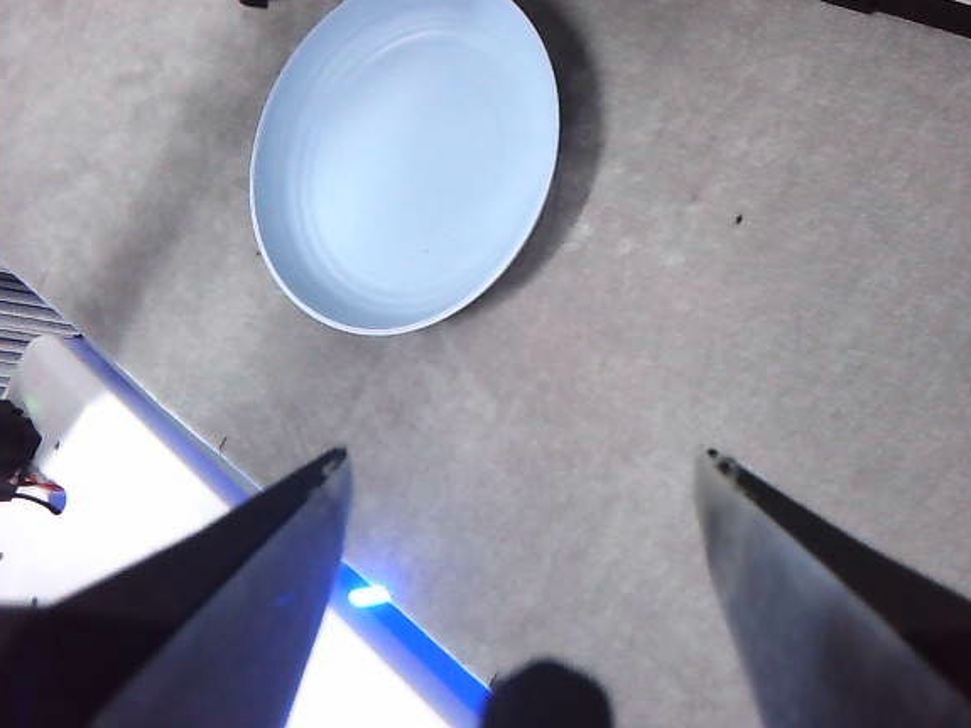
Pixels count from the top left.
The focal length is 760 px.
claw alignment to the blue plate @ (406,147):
left 0.074 meters / up 0.007 meters
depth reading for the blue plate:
0.434 meters
